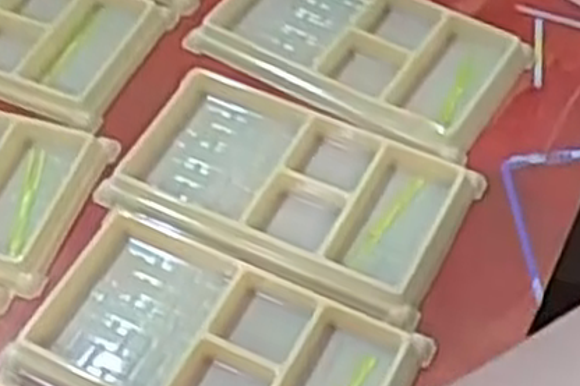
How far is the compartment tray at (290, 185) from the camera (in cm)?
41.9
